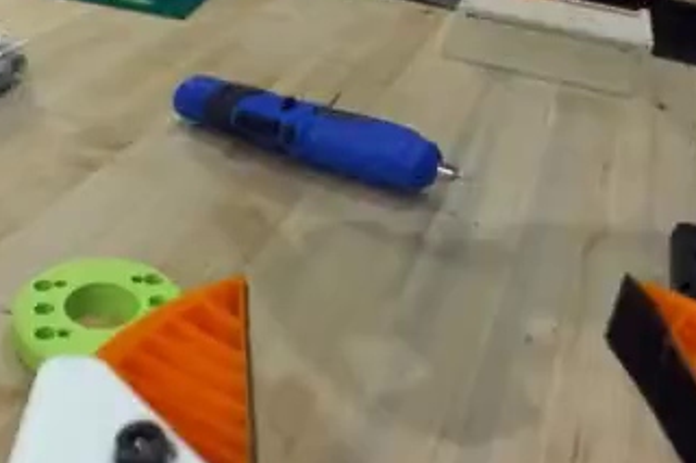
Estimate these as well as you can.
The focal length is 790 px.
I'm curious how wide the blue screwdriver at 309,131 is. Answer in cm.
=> approx. 4.4 centimetres
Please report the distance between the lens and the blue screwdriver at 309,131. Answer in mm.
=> approx. 564 millimetres
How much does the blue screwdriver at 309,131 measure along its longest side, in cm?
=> approx. 22.1 centimetres
